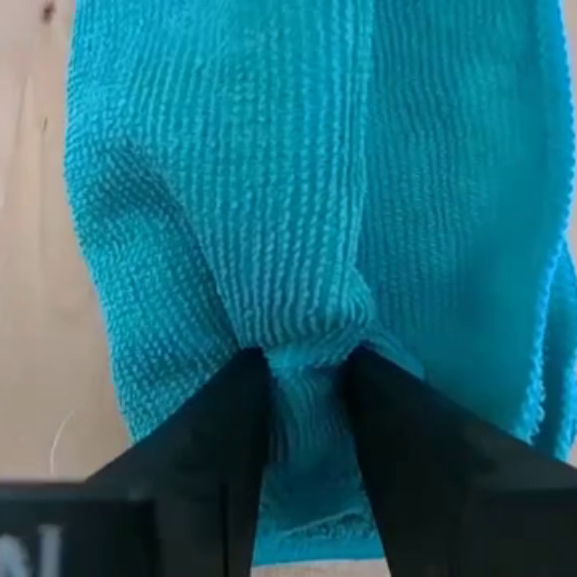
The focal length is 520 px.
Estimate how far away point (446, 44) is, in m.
0.115
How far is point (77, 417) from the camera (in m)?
0.103
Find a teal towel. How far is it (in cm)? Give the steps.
Pixel: (319, 146)
Endpoints: (95, 282), (576, 282)
Apparent span = 576 - 95 = 481 px
True span ≈ 10.1 cm
Depth = focal length × true span / apparent span = 520 × 10.1 / 481 = 10.9 cm
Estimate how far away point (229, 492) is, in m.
0.065
